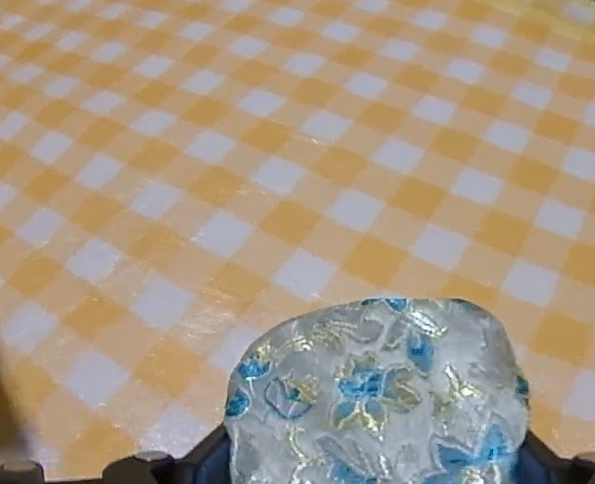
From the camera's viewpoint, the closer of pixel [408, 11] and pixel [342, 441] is pixel [342, 441].
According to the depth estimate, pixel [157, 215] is 0.262 metres from the camera.
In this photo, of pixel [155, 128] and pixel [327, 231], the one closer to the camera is pixel [327, 231].
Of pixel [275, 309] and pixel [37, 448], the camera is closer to pixel [37, 448].
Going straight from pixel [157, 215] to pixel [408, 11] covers 0.210 metres.
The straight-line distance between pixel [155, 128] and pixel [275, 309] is 0.127 metres.
